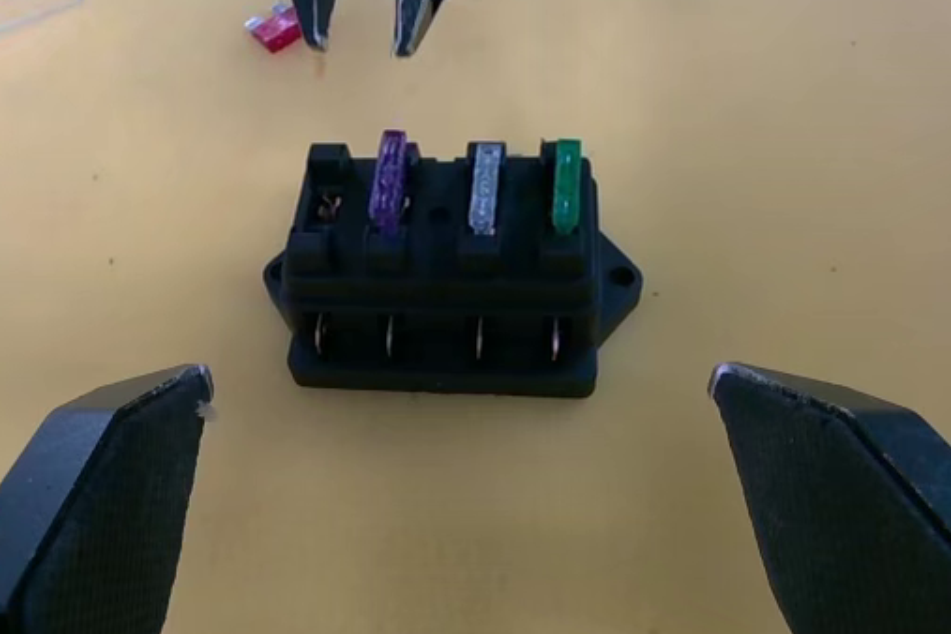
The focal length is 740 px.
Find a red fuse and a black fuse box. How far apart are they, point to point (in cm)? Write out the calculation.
Red fuse: at (274, 29), depth ≈ 21.2 cm
Black fuse box: at (451, 276), depth ≈ 13.6 cm
Offset in the image plane ≈ 8.9 cm
Depth offset = 21.2 − 13.6 = 7.6 cm
Total distance = √(offset in the image plane² + depth offset²) = √(8.9² + 7.6²) = 11.7 cm
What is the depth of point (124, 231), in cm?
18.7
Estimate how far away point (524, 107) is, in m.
0.194
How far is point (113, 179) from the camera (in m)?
0.197
